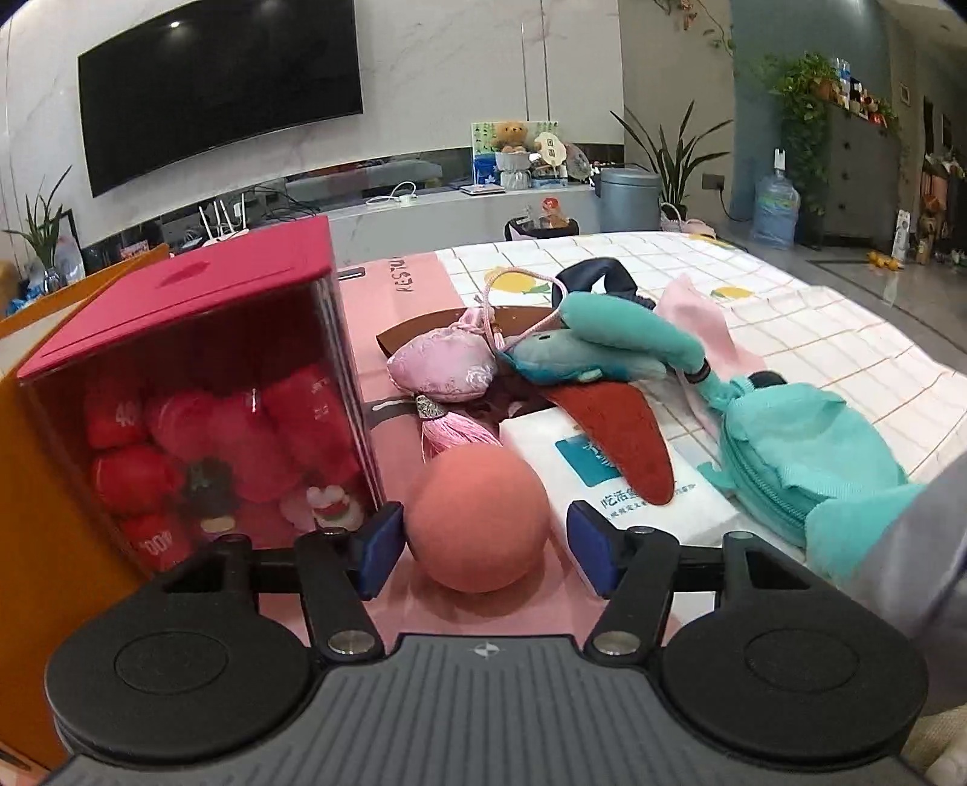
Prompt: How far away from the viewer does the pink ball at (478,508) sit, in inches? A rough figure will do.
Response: about 5 in

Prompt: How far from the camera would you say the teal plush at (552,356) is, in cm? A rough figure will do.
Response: about 22 cm

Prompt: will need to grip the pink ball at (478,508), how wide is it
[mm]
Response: about 47 mm

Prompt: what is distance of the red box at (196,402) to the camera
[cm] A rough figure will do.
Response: about 12 cm

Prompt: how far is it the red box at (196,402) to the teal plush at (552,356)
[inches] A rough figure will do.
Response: about 6 in

